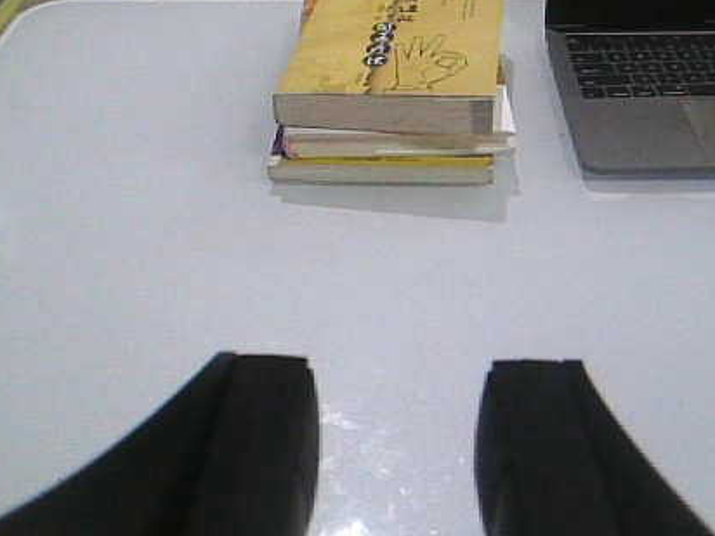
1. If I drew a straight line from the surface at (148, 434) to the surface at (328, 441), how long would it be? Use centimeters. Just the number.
33.6
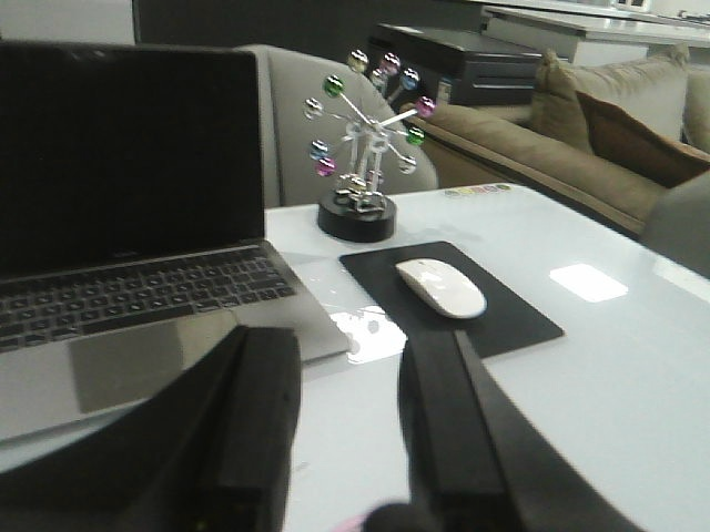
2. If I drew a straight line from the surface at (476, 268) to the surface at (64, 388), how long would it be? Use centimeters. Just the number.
44.8
